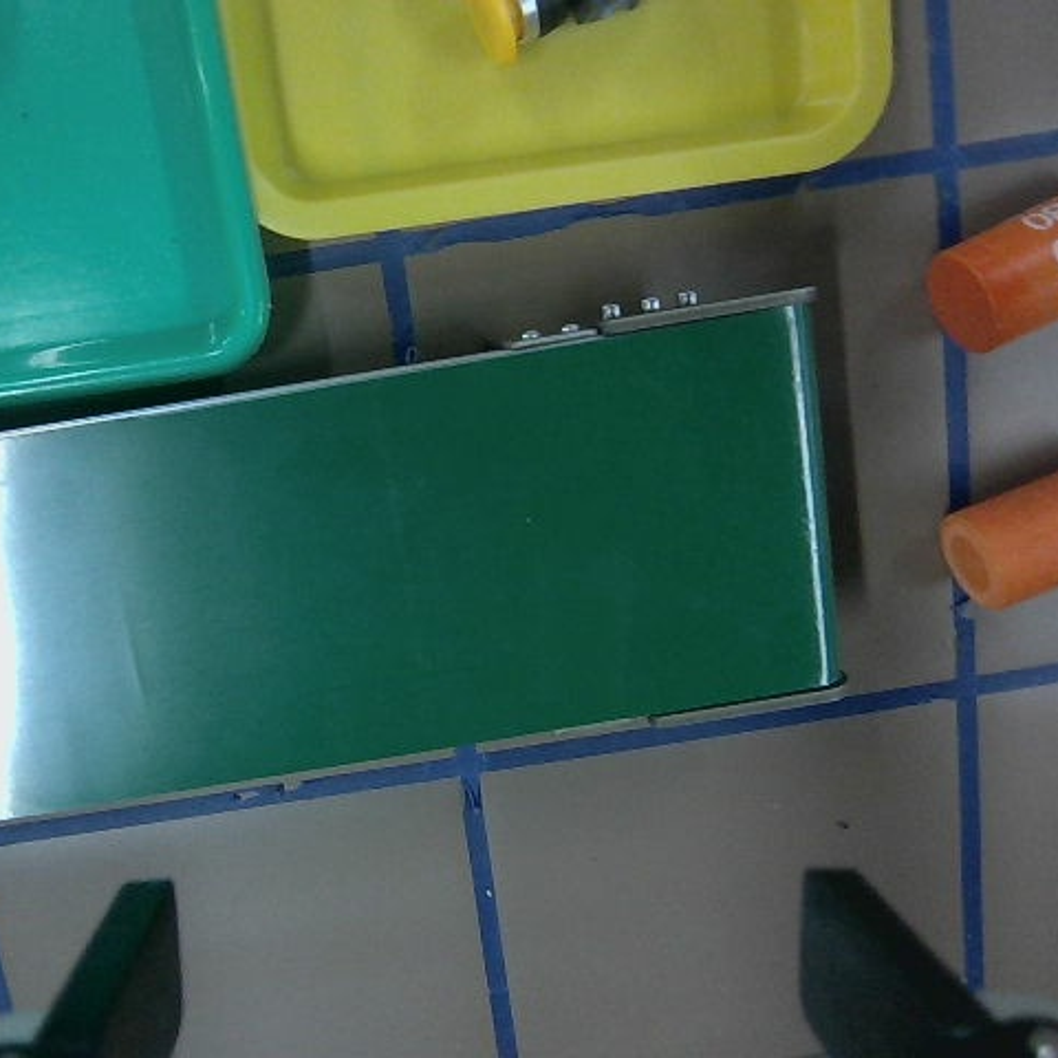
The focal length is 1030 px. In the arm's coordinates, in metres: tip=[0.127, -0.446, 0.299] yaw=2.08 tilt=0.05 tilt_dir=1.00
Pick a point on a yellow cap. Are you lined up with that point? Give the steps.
Yellow cap: at (494, 34)
Spot straight below the gripper: (426, 588)
Gap right in the picture ~ 0.032 m
Gap up in the picture ~ 0.209 m
Picture right, in the arm's axes = (cos(yaw), sin(yaw)) = (cos(2.08), sin(2.08)) = (-0.487, 0.873)
Picture up, in the arm's axes = (-sin(yaw), cos(yaw)) = (-0.873, -0.487)
Move = gap right * picture right + gap up * picture up = 0.032 * (-0.487, 0.873) + 0.209 * (-0.873, -0.487) = (-0.198, -0.074) m
New position = tip + move = (0.127, -0.446) + (-0.198, -0.074) = (-0.071, -0.520) m
Distance to move = sqrt((-0.198)**2 + (-0.074)**2) = 0.211 m
Lined up (within 0.02 m)? 0.211 >= 0.02, so no
